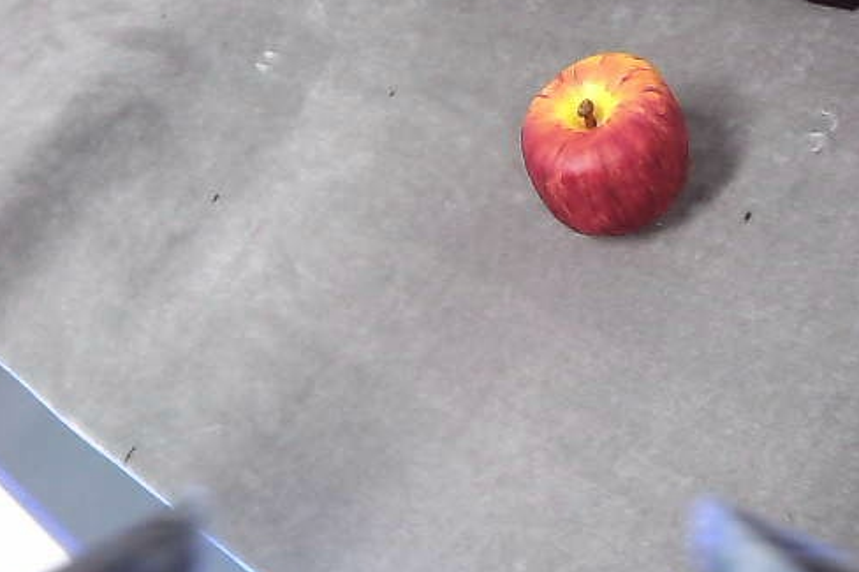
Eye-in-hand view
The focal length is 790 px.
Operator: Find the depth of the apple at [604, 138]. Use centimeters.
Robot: about 31.9 cm
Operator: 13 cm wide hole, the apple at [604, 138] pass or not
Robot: yes
